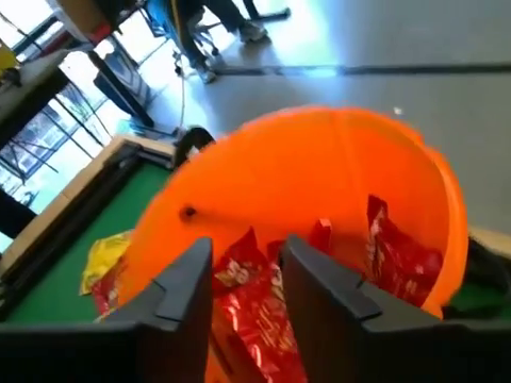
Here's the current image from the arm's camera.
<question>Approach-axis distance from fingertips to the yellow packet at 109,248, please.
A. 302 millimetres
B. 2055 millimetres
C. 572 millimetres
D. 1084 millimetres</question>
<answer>A</answer>
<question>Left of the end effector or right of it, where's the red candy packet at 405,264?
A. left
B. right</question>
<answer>B</answer>
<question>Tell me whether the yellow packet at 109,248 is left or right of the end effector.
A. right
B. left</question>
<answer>B</answer>
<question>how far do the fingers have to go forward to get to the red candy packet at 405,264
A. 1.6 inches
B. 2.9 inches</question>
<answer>B</answer>
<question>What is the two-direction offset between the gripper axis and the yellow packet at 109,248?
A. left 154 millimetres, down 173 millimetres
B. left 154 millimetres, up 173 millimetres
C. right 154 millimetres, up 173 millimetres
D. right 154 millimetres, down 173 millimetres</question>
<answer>A</answer>
